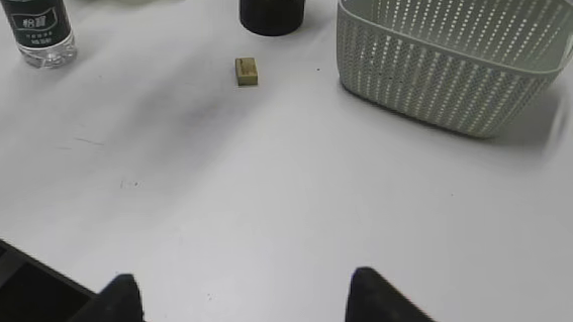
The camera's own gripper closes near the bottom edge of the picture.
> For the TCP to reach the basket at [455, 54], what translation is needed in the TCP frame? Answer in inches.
7.0 in to the right, 0.6 in up and 12.7 in forward, relative to the hand.
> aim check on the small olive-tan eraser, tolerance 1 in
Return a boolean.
True
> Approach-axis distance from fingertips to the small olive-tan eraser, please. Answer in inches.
Approximately 17.3 in.
